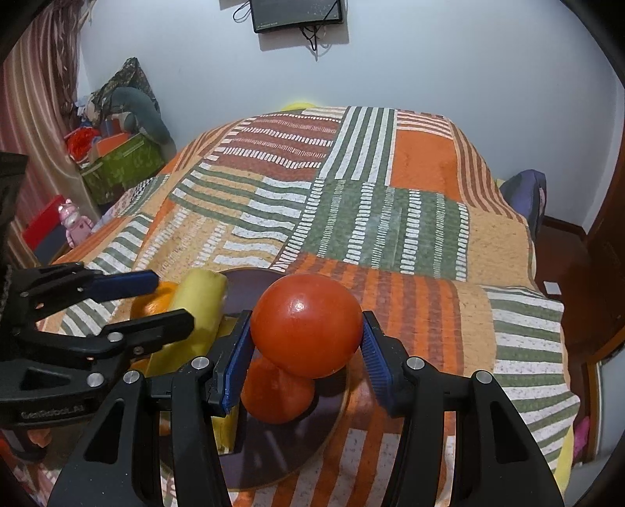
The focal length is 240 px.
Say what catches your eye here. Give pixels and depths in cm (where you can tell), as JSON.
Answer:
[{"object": "patchwork bedspread", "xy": [391, 218], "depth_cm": 28.1}, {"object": "plate", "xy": [290, 448], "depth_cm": 11.7}, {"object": "pink toy", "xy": [74, 222]}]

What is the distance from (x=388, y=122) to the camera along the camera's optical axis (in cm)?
40.3

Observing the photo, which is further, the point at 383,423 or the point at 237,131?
the point at 237,131

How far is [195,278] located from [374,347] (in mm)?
126

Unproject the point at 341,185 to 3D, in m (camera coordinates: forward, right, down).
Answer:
(0.324, 0.050, -0.103)

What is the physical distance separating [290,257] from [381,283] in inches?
4.19

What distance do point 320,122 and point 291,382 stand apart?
445 millimetres

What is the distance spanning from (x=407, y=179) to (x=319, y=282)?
278 millimetres

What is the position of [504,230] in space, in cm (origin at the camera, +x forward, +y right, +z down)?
(25.2, 27.8, -4.0)

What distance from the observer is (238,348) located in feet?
0.28

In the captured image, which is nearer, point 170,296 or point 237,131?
point 170,296

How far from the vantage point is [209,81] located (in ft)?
3.15

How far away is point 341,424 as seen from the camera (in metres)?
0.13

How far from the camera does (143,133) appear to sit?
1094 mm

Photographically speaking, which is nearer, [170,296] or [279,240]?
[170,296]

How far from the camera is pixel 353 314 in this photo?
9.8 centimetres

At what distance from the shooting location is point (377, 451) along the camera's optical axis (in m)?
0.11

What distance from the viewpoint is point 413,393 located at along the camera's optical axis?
0.06 metres
